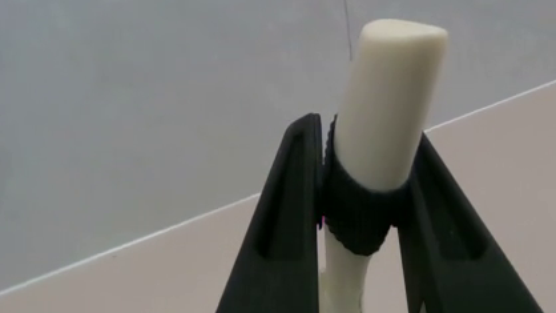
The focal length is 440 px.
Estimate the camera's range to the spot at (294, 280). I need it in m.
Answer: It's roughly 0.074 meters from the lens.
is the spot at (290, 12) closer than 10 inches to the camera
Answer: no
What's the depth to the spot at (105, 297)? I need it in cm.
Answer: Its depth is about 60.1 centimeters.
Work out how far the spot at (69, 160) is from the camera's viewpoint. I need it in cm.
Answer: I'd estimate 59.0 centimeters.
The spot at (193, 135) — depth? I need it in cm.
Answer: It's roughly 63.9 centimeters from the lens.
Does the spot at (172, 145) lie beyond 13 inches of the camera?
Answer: yes
